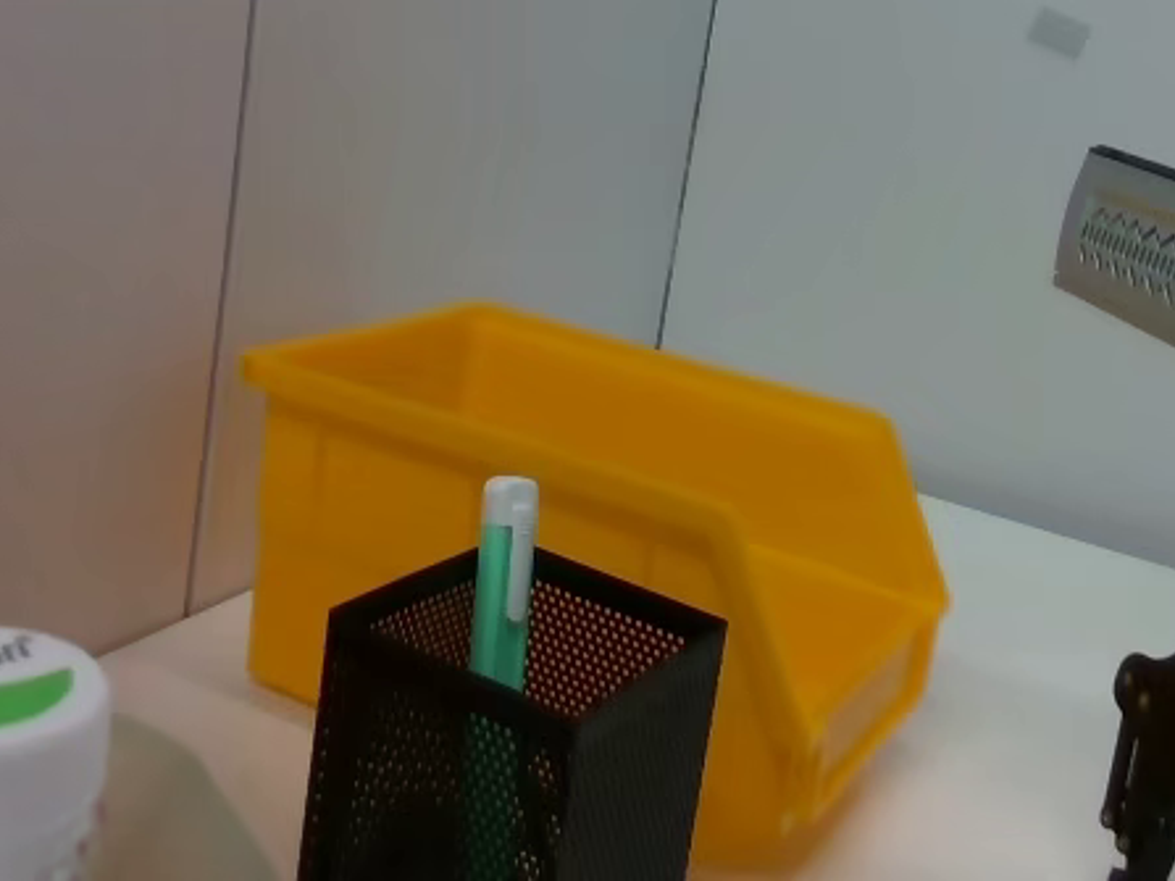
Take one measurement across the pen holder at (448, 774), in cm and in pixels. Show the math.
Actual size ≈ 9.6 cm
Edge pixels: (319, 715), (711, 715)
Size in pixels = 711 − 319 = 392 px
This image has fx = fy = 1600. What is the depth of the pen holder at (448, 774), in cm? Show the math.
Depth = focal length × actual size ÷ size in pixels = 1600 × 9.6 ÷ 392 = 39.2 cm
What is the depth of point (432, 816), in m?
0.369
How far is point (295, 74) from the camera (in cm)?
59.0
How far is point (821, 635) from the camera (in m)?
0.587
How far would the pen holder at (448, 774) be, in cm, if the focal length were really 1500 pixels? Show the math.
Depth = focal length × actual size ÷ size in pixels = 1500 × 9.6 ÷ 392 = 36.7 cm
